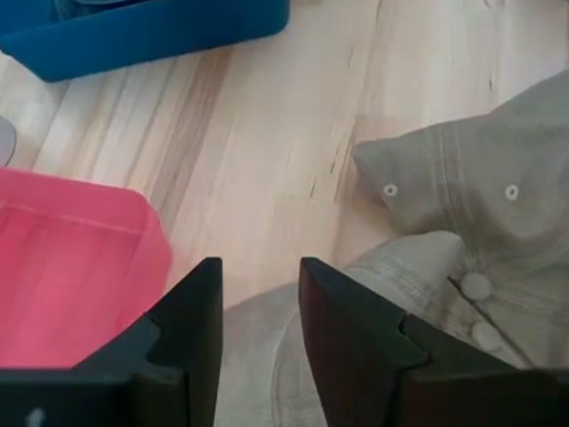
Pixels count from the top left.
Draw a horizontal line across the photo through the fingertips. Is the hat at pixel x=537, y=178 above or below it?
Above
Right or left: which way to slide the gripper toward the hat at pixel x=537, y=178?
Right
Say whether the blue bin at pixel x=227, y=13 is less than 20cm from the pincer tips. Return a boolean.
False
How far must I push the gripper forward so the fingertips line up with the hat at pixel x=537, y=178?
13.3cm
